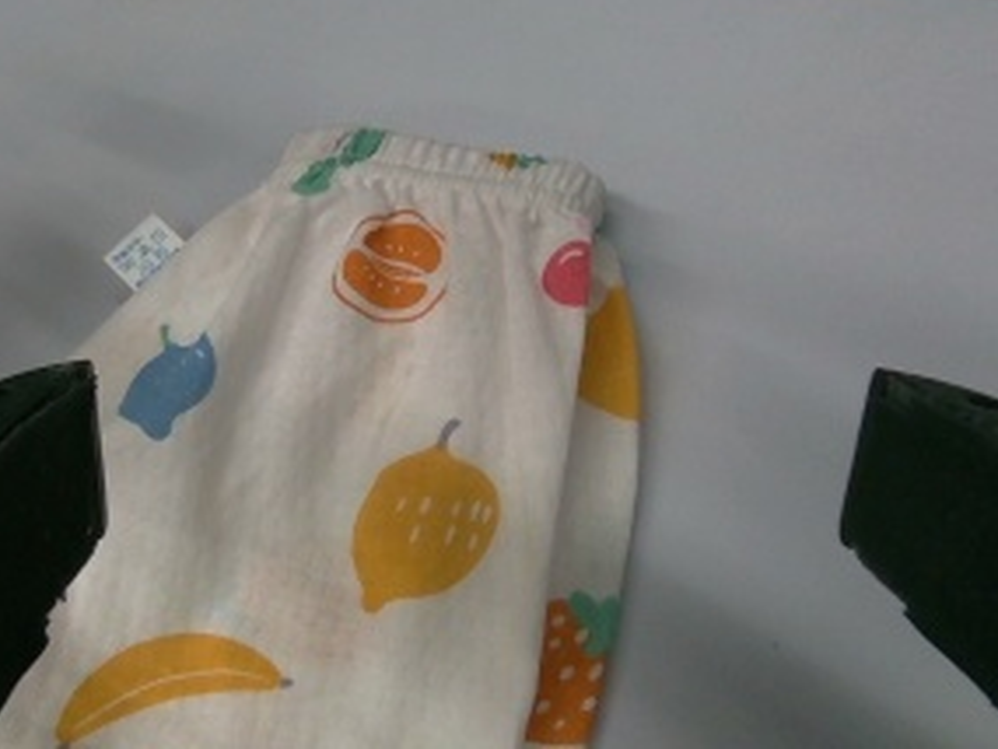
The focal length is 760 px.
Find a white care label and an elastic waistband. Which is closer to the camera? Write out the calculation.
White care label: at (134, 253), depth ≈ 23.5 cm
Elastic waistband: at (558, 180), depth ≈ 17.3 cm
Comparison: 17.3 < 23.5
Closer to the camera: elastic waistband
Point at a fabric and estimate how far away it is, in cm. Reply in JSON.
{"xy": [341, 593], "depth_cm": 15.6}
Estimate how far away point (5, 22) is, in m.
0.397
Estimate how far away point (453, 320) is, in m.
0.163
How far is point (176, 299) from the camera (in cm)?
19.1
